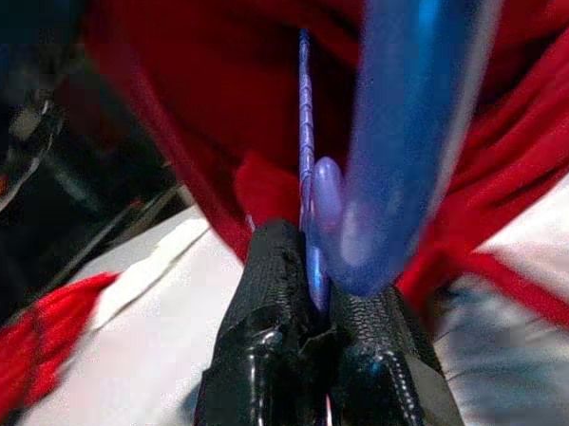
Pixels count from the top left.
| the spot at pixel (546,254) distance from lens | 14.3 cm |
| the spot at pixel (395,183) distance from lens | 5.9 cm |
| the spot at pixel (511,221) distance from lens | 17.0 cm |
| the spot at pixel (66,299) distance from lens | 73.8 cm |
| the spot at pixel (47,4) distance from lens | 10.9 cm |
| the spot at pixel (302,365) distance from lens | 6.2 cm |
